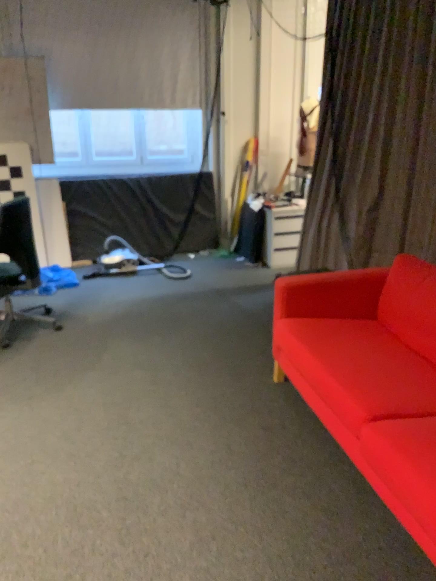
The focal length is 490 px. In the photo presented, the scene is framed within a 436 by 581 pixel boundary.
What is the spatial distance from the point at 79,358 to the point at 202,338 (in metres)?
0.84

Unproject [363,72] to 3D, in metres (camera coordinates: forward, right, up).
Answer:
(3.42, 1.02, 1.47)

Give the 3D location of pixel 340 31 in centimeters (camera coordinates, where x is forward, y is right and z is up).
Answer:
(365, 92, 188)

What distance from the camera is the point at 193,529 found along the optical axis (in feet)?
6.10

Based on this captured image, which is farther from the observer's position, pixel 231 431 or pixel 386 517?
pixel 231 431

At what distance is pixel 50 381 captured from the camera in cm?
290

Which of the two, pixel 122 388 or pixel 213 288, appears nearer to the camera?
pixel 122 388

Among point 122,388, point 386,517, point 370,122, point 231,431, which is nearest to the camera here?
point 386,517

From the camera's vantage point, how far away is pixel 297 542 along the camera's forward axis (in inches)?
70.9

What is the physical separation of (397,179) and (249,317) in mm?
1443

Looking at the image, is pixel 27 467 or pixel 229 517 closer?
pixel 229 517

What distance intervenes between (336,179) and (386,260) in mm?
770

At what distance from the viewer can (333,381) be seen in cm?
209

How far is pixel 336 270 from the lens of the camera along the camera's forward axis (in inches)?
147

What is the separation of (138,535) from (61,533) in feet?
0.97

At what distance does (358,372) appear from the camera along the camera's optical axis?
214cm

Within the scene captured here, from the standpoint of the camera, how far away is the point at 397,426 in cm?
181

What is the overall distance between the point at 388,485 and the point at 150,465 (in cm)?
105

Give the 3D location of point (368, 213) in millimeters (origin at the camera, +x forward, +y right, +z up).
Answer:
(3449, 1060, 498)

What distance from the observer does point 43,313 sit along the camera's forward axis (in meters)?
3.88

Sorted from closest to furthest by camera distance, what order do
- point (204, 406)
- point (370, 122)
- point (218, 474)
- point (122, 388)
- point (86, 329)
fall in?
1. point (218, 474)
2. point (204, 406)
3. point (122, 388)
4. point (370, 122)
5. point (86, 329)

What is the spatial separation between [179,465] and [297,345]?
0.79m

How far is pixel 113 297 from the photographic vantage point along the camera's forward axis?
13.9ft
